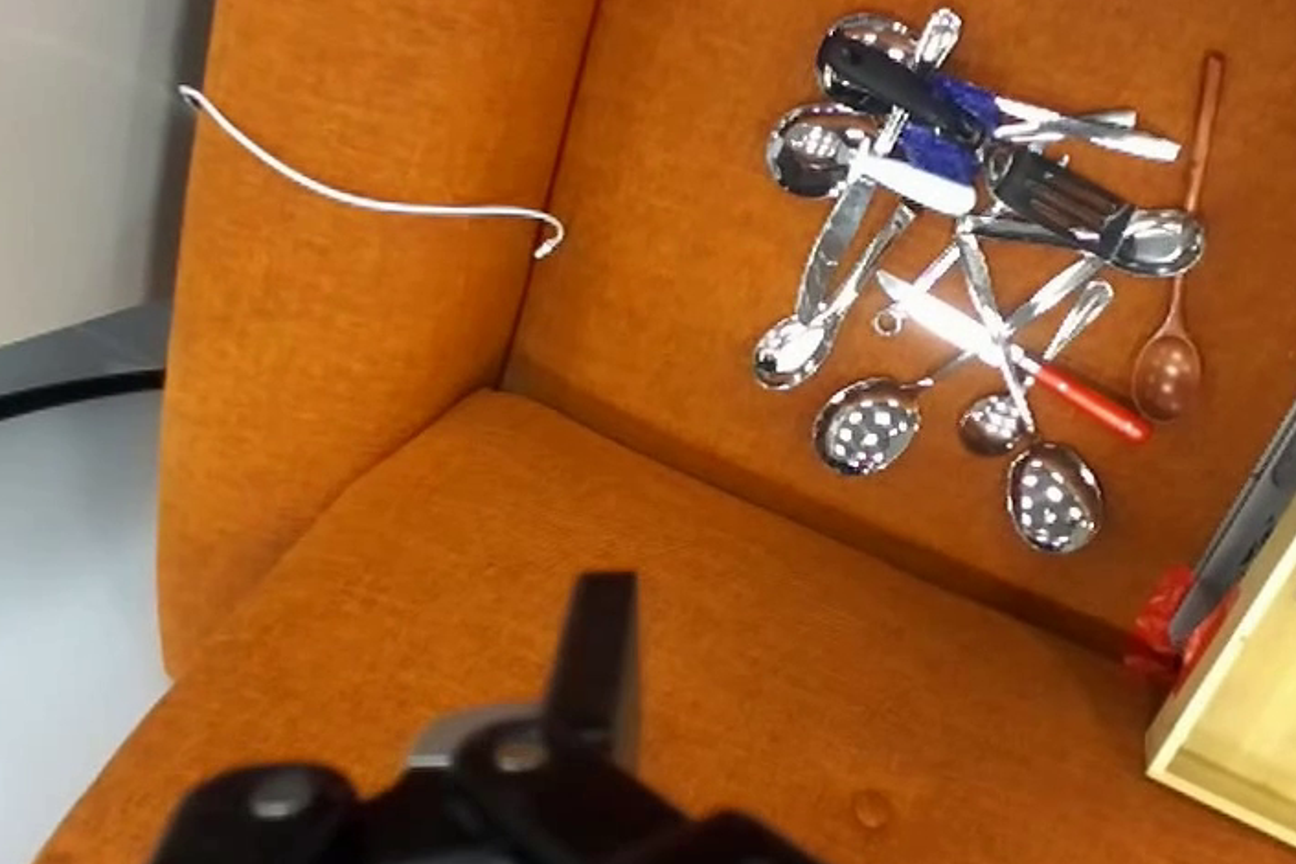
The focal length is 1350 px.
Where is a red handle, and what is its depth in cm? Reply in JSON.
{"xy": [1078, 392], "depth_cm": 92.6}
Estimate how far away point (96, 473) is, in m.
1.063
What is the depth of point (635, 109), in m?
0.936
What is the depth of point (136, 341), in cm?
111.2
